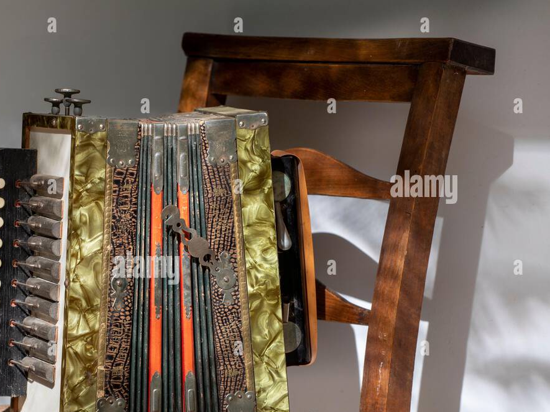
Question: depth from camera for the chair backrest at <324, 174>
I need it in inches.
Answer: about 52.3 in

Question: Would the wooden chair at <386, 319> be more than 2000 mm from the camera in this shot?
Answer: no

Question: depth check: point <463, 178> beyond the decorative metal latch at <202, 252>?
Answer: yes

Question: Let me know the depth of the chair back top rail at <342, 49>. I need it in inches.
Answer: about 52.3 in

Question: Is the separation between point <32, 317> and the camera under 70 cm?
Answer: no

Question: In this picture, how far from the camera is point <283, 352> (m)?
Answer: about 1.207 m

